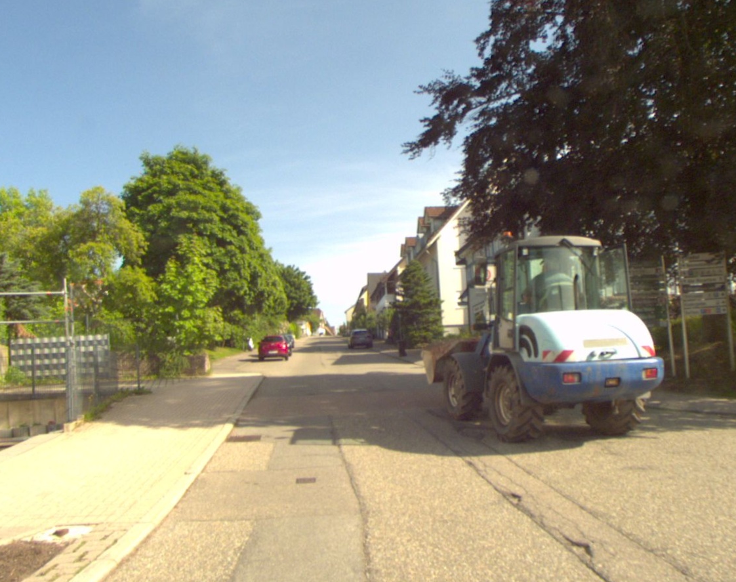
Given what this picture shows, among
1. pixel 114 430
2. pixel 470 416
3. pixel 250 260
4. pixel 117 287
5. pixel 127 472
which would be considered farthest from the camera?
pixel 250 260

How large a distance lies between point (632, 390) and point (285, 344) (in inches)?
1116

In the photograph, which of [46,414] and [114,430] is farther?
[46,414]

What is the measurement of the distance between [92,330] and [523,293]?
22153 millimetres

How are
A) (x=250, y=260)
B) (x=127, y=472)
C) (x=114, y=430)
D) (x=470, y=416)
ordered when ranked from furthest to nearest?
(x=250, y=260), (x=114, y=430), (x=470, y=416), (x=127, y=472)

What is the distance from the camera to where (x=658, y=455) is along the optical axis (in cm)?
727

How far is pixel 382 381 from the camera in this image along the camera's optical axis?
60.5ft

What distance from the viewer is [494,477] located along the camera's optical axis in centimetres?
646

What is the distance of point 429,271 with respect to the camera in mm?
48340

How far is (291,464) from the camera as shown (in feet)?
24.5

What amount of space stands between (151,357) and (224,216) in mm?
9830

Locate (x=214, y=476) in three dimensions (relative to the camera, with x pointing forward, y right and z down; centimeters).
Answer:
(700, -185, 223)

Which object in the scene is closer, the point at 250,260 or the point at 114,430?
the point at 114,430

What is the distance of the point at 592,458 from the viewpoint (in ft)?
23.7

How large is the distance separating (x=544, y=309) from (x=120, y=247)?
855 inches

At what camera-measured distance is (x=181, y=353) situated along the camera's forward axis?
876 inches

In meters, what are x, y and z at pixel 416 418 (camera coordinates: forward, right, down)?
(10.76, 0.90, 2.37)

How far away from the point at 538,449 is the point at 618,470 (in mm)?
904

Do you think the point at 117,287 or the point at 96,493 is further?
the point at 117,287

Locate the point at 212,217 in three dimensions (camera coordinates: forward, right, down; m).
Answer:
(28.55, -7.29, -3.33)

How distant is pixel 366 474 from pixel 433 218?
4085 centimetres

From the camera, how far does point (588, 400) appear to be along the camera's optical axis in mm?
6447

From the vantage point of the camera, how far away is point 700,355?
1454 centimetres
